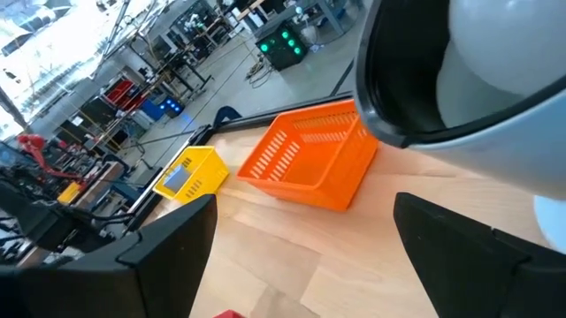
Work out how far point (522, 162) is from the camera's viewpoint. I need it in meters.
0.06 metres.

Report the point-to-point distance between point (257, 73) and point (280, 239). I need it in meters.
3.96 metres.

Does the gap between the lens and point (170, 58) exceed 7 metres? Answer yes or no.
No.

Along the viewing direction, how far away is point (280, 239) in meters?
0.31 metres.

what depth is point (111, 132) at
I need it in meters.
4.17 metres.

